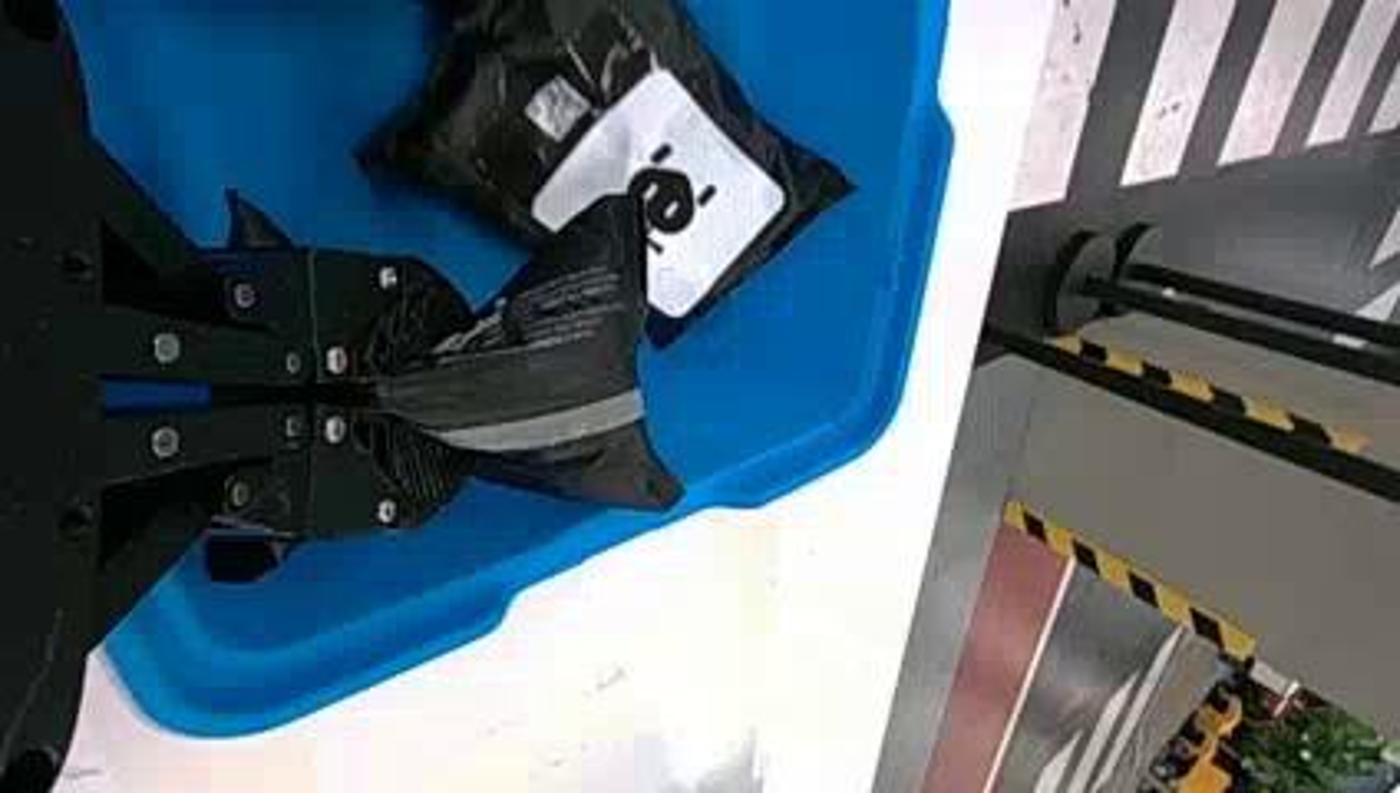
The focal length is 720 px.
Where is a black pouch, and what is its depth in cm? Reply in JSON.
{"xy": [579, 107], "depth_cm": 18.9}
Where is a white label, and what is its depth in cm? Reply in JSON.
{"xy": [655, 150], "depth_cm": 20.5}
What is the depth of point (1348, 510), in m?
1.782
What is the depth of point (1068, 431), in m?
2.319
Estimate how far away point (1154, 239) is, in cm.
243.3
